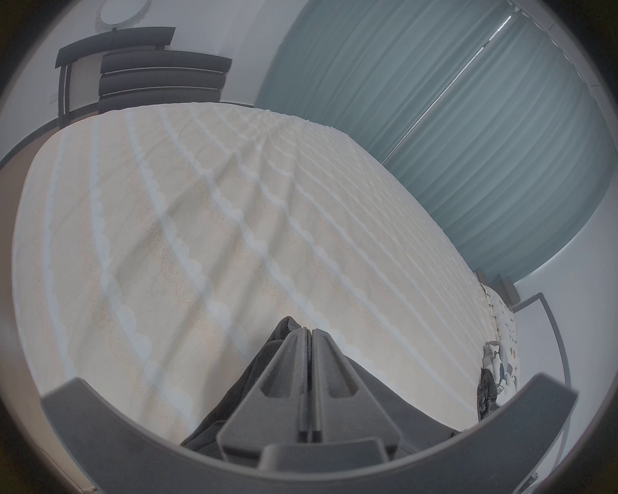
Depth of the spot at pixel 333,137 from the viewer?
728 millimeters
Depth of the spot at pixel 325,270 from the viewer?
226 millimeters
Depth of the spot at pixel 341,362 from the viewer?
62 millimeters
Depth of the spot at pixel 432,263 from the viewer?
458 millimeters
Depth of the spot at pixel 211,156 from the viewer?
242 millimeters
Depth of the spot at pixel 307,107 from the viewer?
1302 millimeters
